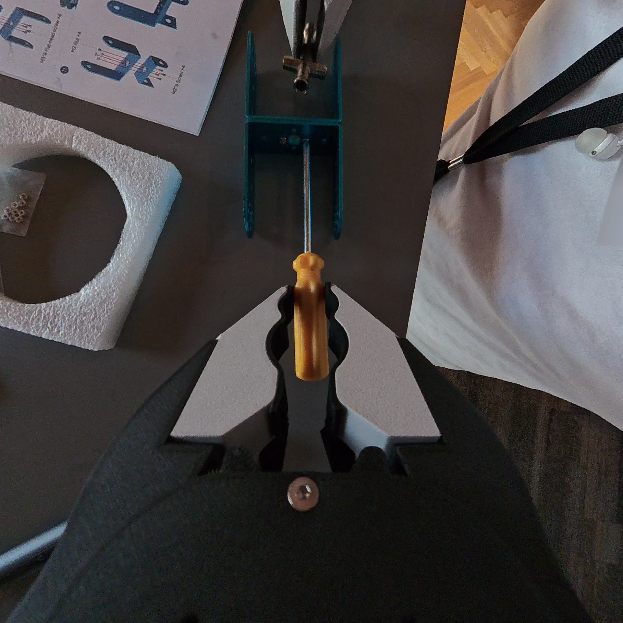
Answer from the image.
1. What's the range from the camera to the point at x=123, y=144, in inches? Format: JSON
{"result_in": 6.6}
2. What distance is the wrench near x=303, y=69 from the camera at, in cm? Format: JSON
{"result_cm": 15.4}
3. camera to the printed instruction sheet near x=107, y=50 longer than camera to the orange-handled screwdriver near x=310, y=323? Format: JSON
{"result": true}
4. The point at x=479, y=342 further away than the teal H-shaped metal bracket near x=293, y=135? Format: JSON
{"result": true}
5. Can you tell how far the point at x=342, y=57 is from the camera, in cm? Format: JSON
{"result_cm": 18.5}
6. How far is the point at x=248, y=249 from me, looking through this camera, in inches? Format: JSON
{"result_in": 6.6}
